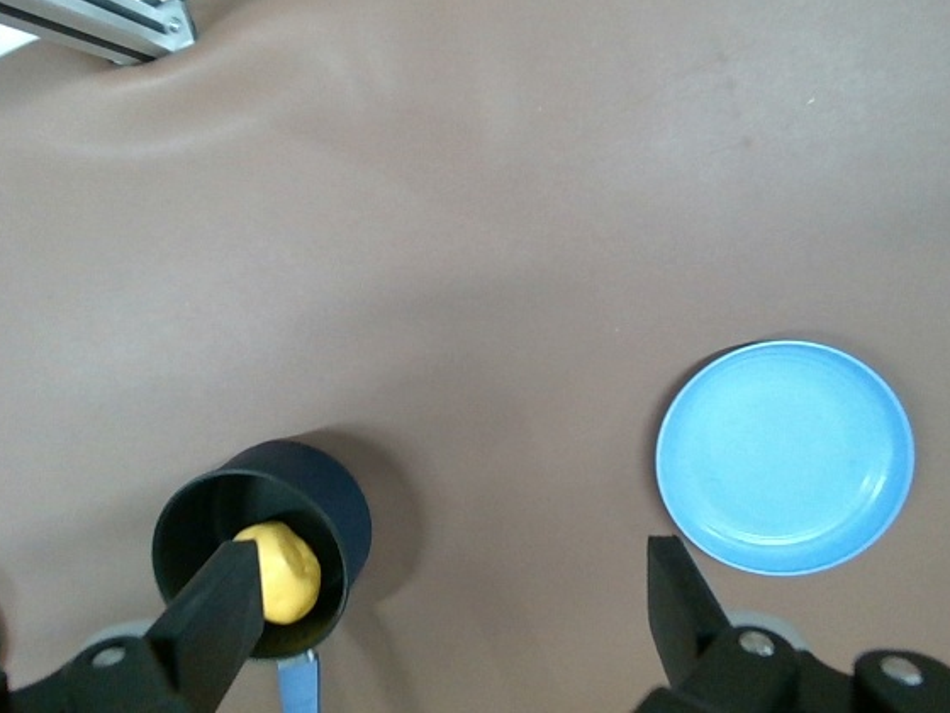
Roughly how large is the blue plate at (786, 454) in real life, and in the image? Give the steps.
Physical span ≈ 19.6 cm
Edge pixels: (657, 458), (913, 458)
Span in pixels = 913 - 657 = 256 px
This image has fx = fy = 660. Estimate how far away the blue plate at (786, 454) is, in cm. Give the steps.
Depth = focal length · physical span / span in pixels = 660 · 19.6 / 256 = 50.5 cm
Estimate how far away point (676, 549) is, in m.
0.138
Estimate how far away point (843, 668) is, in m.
0.544
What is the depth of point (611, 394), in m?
0.556
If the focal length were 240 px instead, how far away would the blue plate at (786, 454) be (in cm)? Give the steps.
Depth = focal length · physical span / span in pixels = 240 · 19.6 / 256 = 18.4 cm
